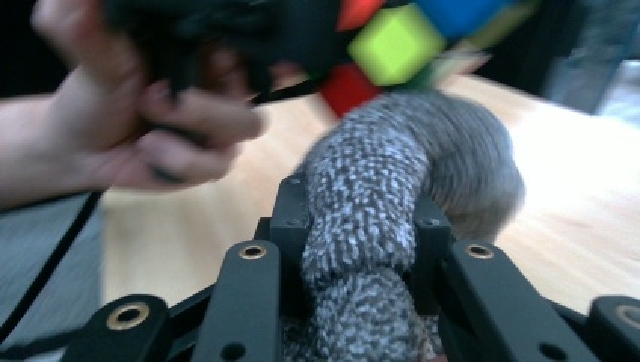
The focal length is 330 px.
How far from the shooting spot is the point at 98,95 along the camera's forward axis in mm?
162

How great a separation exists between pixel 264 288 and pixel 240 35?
2.74 inches

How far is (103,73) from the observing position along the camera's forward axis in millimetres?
149

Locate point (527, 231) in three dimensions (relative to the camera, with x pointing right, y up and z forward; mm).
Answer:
(169, -41, 265)

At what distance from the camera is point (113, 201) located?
0.991 feet

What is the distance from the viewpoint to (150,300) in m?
0.061

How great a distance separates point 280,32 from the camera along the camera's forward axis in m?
0.087

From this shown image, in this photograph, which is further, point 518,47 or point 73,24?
point 518,47

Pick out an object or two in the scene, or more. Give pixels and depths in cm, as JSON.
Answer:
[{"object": "rolled grey cloth", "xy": [393, 181], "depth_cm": 8.0}]

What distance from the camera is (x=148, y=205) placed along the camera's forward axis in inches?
11.66

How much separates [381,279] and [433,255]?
18 millimetres

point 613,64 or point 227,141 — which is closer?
point 227,141

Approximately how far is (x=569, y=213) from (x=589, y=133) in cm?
19.4

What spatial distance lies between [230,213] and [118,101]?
0.142 meters

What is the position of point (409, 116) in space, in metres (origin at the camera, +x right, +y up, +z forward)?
(0.026, 0.019, 0.095)

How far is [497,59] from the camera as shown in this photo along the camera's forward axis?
122.0 cm

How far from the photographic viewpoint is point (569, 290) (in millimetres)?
218
